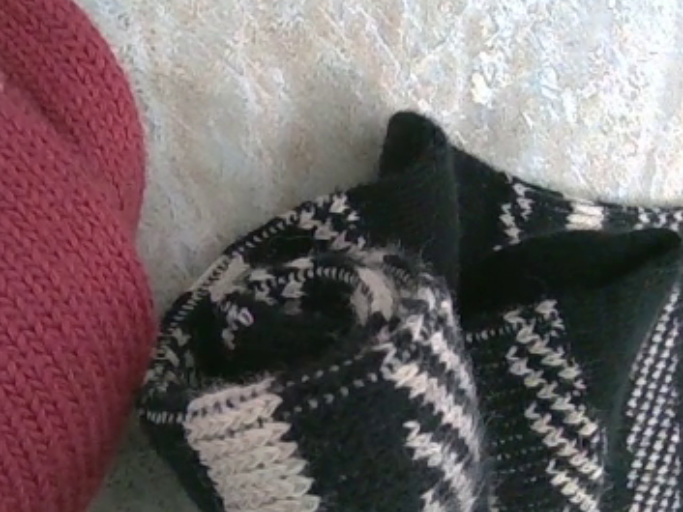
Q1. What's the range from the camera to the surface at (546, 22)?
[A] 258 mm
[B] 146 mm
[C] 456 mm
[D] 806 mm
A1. [B] 146 mm

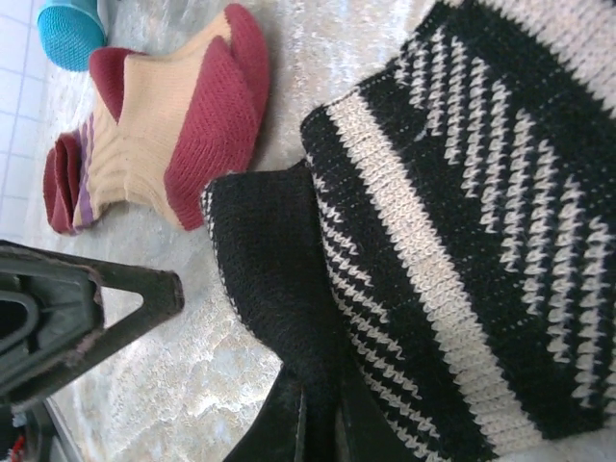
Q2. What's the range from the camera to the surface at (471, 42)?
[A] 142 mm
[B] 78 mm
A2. [B] 78 mm

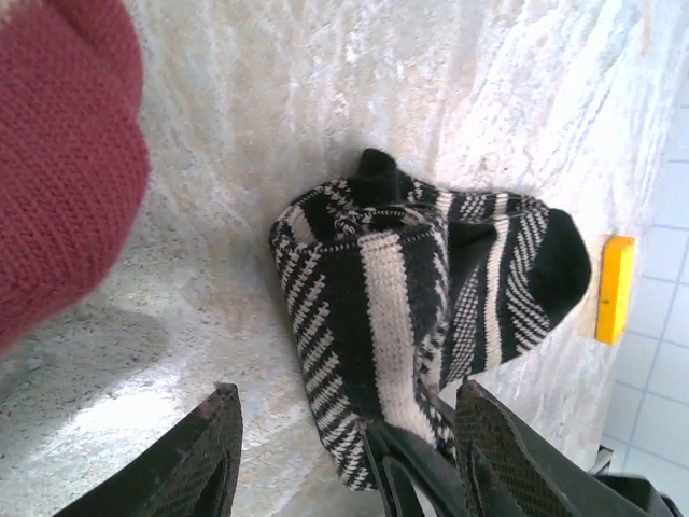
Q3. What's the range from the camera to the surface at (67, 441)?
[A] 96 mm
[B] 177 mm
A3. [A] 96 mm

